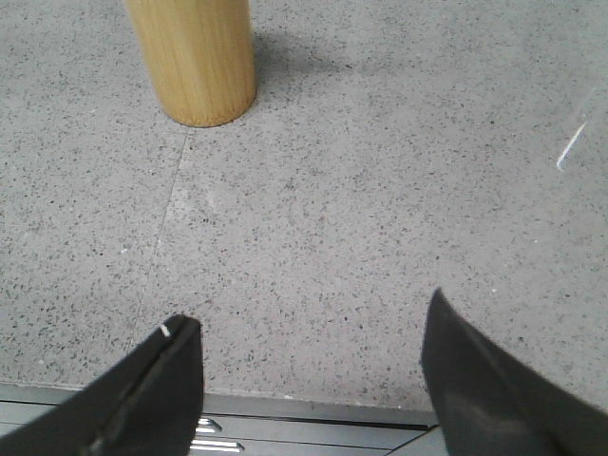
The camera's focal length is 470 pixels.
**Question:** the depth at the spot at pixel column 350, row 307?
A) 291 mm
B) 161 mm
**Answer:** A)

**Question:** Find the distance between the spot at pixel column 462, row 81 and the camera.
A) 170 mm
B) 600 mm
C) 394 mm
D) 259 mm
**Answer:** C)

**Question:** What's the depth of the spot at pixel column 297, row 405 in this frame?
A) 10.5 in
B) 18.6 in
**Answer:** A)

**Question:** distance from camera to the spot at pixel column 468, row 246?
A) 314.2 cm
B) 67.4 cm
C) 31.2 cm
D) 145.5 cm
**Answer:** C)

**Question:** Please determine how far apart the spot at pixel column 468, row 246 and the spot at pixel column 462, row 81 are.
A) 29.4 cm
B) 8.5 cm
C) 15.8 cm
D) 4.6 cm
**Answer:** C)

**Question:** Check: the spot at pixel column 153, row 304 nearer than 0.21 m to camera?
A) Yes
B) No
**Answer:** B)

